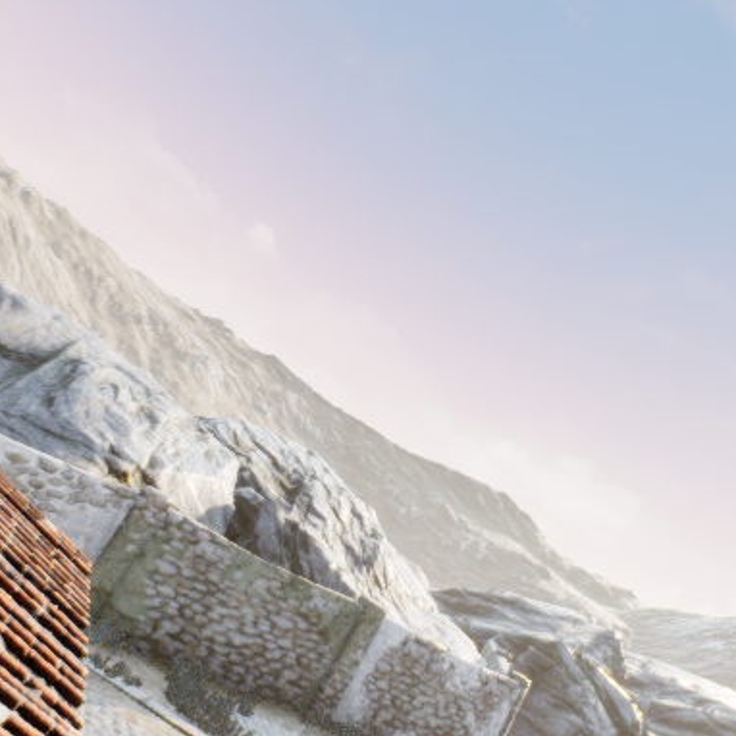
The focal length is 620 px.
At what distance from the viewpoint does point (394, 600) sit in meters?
24.2

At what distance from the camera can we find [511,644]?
29091mm

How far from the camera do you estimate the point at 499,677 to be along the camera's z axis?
17.6 meters

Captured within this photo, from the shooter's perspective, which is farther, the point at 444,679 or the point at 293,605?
the point at 444,679

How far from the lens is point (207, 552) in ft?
47.7

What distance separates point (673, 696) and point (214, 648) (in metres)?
30.9

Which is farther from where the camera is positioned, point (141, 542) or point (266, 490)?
point (266, 490)

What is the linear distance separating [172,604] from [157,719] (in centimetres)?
319

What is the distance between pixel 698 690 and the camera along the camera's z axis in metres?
33.8

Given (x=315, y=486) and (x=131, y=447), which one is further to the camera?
(x=315, y=486)

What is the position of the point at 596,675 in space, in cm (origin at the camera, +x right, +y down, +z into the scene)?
(1068, 1440, 2679)

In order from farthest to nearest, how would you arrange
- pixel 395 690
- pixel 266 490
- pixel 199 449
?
pixel 266 490
pixel 199 449
pixel 395 690

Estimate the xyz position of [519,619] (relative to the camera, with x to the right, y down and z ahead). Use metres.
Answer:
(8.91, 14.80, 34.24)

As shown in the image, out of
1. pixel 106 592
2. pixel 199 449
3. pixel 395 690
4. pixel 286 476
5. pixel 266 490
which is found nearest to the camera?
pixel 106 592

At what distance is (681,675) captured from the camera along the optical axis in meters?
36.7

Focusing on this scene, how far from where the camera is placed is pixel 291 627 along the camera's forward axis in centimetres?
1525

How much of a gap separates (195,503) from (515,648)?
64.0 feet

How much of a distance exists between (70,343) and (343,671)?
1249cm

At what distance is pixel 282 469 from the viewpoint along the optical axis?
25809 millimetres

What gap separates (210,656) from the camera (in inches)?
571

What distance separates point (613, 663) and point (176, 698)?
96.5ft

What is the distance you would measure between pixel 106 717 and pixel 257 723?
4000 millimetres

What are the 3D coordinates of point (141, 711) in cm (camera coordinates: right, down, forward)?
(-408, 635, 1125)
